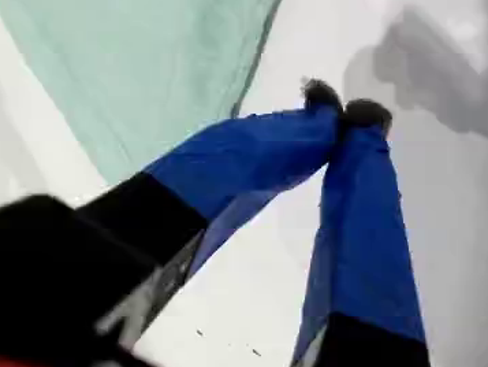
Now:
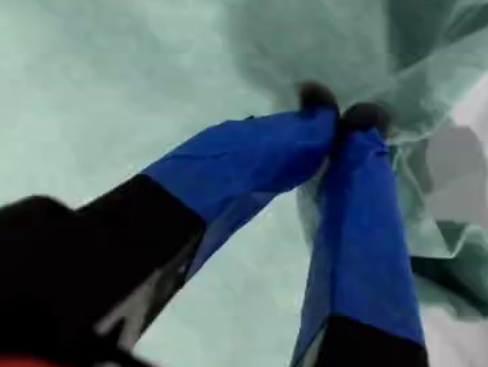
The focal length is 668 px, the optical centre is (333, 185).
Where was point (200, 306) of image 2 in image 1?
[186, 58]
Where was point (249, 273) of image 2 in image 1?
out of view
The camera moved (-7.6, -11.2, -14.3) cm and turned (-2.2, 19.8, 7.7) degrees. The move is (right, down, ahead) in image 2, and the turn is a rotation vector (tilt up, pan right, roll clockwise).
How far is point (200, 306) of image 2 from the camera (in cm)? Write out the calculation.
Same point in image 1: (186, 58)
Lens distortion: small
Corrected for the turn = (186, 58) rotated by (2.2, -19.8, -7.7) degrees = (-112, 50)
Shift in x = -112 - 200 = -312 px
Pixels from centre = -112 - 333 = -445 px
Depth = (focal length × move right - pixels from centre × move ahead) / shift = (668 × (-7.6) - (-445) × (-14.3)) / (-312) = (-5076.8 - 6363.5) / (-312) = -11440.3 / (-312) = 36.7 cm
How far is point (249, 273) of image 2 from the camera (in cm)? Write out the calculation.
Same point in image 1: out of view, so can't triangulate
Depth ≈ 34.8 cm
